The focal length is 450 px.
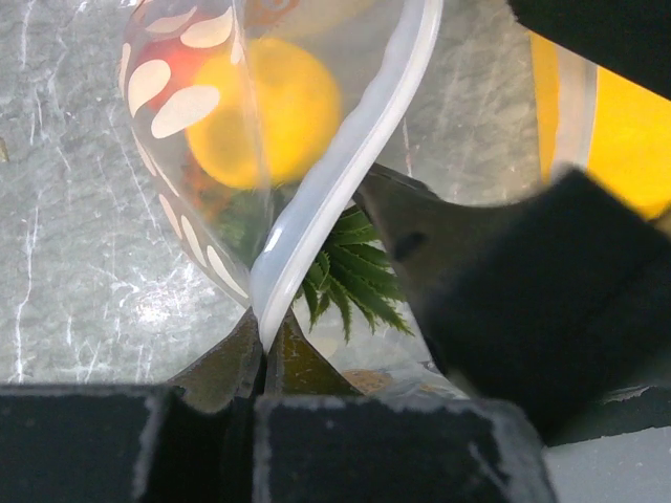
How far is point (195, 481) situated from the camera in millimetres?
46

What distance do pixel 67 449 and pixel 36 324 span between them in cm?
42.3

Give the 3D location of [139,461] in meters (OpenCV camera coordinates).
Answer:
(-0.014, 0.015, 0.030)

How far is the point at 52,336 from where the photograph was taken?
0.38m

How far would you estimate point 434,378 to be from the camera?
43.2 cm

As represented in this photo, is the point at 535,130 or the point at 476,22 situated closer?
the point at 476,22

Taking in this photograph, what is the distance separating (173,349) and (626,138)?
1.373 feet

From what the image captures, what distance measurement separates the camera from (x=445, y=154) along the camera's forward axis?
0.37m

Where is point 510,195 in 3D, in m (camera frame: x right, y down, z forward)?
(0.143, -0.046, 0.390)

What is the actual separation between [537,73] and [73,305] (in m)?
0.42

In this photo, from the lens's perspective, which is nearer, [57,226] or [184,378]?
[184,378]

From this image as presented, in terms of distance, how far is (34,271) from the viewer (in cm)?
35.9

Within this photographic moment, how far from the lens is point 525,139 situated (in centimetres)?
37.8

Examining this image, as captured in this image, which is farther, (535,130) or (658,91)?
(535,130)

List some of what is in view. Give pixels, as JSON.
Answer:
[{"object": "yellow fruit", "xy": [268, 115]}, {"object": "zipper", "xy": [342, 168]}]

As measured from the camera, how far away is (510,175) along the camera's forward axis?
0.39 metres

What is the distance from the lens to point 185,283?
0.38 meters

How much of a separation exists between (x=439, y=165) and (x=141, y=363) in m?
0.31
